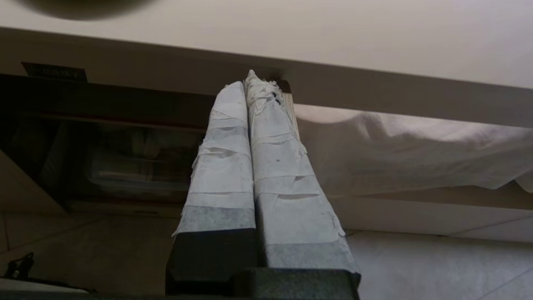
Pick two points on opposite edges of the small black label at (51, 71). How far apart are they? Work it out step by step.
Actual span ≈ 6.8 cm
Edges: (25, 69), (86, 75)
Apparent span = √((86 - 25)² + (75 - 69)²) = 61 px
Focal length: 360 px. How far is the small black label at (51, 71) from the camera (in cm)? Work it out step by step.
Distance = focal length × actual span / apparent span = 360 × 6.8 / 61 = 40.1 cm
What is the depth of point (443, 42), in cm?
39.2
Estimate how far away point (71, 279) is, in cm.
104.8
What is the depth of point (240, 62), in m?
0.357
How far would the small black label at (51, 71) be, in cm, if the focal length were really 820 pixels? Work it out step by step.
Distance = focal length × actual span / apparent span = 820 × 6.8 / 61 = 91.4 cm
